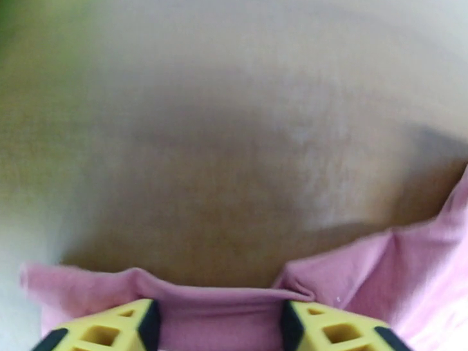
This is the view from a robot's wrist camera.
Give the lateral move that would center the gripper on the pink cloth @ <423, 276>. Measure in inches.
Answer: right: 2.9
